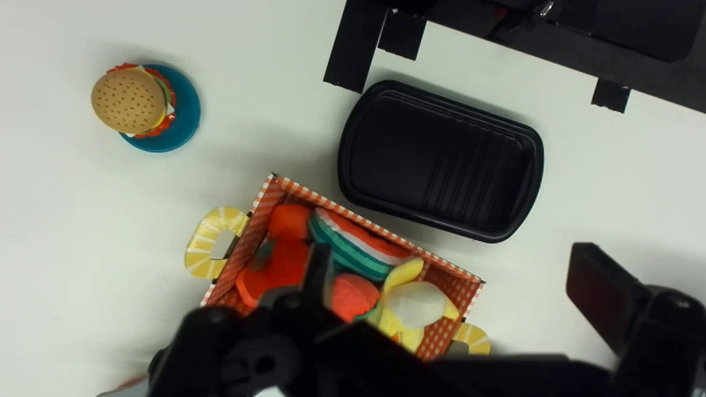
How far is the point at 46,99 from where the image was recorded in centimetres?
50.6

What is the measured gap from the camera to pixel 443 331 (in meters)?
0.504

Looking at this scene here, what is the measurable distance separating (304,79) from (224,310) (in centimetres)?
45.4

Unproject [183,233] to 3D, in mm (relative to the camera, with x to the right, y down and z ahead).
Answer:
(-208, 43, 542)

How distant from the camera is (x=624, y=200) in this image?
591mm

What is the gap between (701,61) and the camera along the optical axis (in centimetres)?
138.7

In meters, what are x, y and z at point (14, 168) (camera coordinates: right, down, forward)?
(-0.389, -0.034, 0.513)

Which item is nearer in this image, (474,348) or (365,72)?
(474,348)

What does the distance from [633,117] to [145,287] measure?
670mm

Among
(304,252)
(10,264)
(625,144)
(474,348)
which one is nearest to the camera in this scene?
(304,252)

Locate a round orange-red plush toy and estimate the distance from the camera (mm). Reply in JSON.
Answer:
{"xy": [288, 221], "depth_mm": 493}

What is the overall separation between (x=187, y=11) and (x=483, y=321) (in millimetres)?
540

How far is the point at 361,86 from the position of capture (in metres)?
0.538

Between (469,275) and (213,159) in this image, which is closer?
(469,275)

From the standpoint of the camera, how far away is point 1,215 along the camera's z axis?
51.9 centimetres

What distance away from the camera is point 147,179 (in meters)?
0.530

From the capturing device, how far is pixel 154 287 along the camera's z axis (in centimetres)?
54.8

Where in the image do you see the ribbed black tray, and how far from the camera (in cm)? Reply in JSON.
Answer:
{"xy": [391, 158], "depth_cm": 55.0}

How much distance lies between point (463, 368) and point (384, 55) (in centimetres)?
49.2
